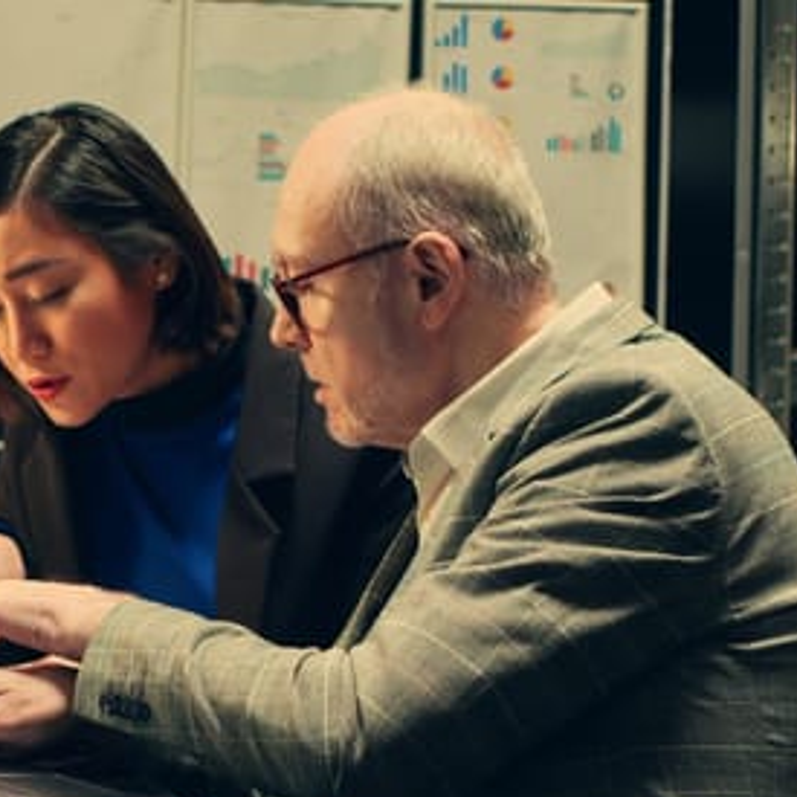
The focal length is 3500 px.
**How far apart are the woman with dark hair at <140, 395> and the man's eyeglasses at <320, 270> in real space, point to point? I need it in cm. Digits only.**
46.5

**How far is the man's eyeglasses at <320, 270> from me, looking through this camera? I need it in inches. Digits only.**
89.6

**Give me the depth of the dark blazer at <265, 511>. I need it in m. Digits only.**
2.580

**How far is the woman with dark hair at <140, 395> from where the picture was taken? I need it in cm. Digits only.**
272.4

